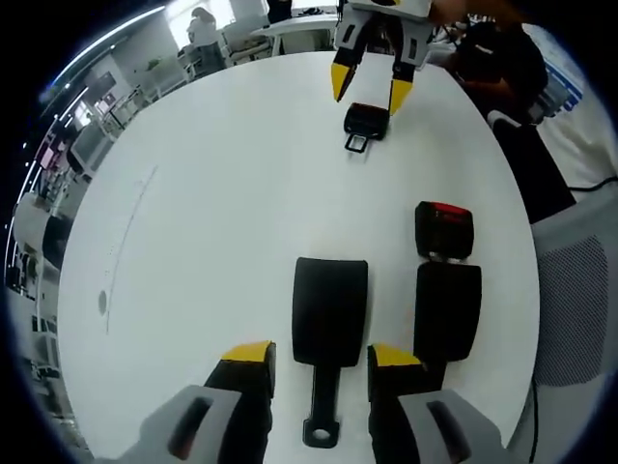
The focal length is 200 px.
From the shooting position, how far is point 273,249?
171 millimetres

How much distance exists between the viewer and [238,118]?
24.7 cm

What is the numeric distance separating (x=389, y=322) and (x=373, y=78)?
380mm

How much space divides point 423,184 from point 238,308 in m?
0.209

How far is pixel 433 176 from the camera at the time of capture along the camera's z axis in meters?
0.184

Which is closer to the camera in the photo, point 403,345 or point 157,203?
point 403,345

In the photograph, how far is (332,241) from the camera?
16.9 cm

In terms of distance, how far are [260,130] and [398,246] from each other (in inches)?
8.53

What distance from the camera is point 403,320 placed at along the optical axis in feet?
0.468

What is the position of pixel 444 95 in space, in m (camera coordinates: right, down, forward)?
(0.237, -0.281, 0.245)

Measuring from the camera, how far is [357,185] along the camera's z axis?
0.186 meters

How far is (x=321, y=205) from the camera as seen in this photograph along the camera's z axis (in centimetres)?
18.2

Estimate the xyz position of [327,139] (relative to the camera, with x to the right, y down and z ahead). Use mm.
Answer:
(12, -122, 210)

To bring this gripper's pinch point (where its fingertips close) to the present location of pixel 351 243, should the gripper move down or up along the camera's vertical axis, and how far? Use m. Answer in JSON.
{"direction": "up", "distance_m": 0.062}

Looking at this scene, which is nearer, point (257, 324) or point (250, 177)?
point (257, 324)

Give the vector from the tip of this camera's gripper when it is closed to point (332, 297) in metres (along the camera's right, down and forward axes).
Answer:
(0.006, -0.027, 0.011)

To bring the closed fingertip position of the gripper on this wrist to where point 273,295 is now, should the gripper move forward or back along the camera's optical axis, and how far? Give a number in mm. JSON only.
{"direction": "forward", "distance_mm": 43}

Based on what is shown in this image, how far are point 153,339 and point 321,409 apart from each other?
0.591 feet

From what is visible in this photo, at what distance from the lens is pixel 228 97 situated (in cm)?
28.2

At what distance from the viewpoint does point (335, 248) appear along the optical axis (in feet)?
0.547

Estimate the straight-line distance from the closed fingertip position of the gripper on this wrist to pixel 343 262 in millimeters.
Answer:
54

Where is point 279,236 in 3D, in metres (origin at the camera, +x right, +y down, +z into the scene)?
(-0.032, -0.009, 0.175)

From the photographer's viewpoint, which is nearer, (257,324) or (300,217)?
(257,324)

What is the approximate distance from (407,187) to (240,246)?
167 millimetres

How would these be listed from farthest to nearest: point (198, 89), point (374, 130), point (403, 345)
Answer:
1. point (198, 89)
2. point (374, 130)
3. point (403, 345)

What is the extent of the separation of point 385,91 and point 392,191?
8.33 inches

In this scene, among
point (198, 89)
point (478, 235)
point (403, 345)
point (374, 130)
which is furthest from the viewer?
point (198, 89)
